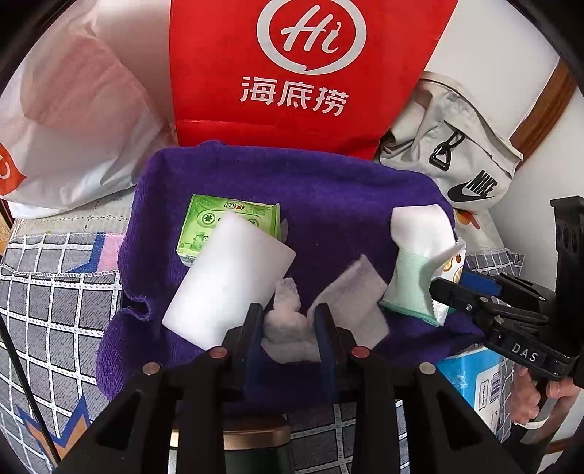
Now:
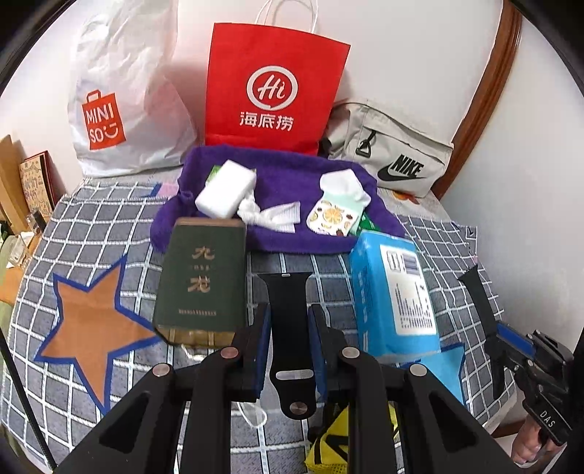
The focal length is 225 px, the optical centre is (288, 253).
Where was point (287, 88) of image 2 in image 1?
[346, 34]
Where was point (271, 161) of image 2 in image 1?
[302, 171]
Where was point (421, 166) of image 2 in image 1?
[495, 184]
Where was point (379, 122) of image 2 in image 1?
[467, 121]
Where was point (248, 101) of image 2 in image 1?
[260, 55]
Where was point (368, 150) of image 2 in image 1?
[446, 158]
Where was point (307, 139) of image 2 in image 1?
[366, 133]
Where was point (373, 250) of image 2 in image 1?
[470, 389]
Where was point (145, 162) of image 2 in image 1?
[71, 200]
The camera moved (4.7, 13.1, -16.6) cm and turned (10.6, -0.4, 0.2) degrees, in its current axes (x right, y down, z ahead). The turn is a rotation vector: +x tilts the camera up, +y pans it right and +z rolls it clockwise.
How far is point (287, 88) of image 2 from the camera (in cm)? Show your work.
Same point in image 1: (346, 34)
Lens distortion: too large to triangulate
Estimated depth ≈ 30.4 cm
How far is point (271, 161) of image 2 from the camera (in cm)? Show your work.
Same point in image 1: (302, 171)
Lens distortion: too large to triangulate
Estimated depth ≈ 39.3 cm
